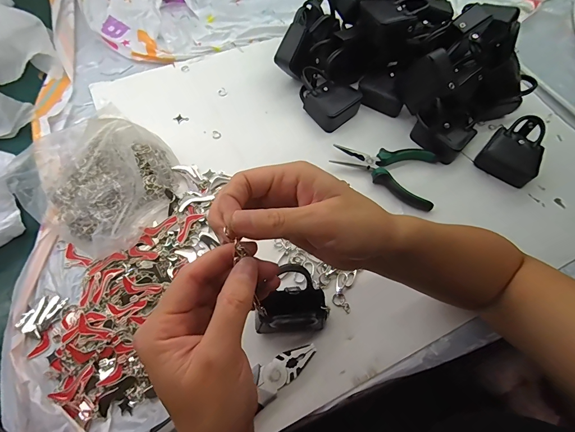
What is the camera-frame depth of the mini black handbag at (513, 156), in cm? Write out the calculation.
Edge pixels: (542, 119), (496, 178)
Physical size across the line of sight ≈ 11.1 cm
Apparent size = √((542 - 496)² + (178 - 119)²) = 75 px
Focal length ≈ 330 px
Depth = focal length · physical size / apparent size = 330 · 11.1 / 75 = 48.8 cm
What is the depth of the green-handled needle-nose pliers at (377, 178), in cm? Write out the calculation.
Edge pixels: (337, 148), (434, 154)
Physical size across the line of sight ≈ 14.0 cm
Apparent size = √((434 - 337)² + (154 - 148)²) = 97 px
Depth = focal length · physical size / apparent size = 330 · 14.0 / 97 = 47.6 cm
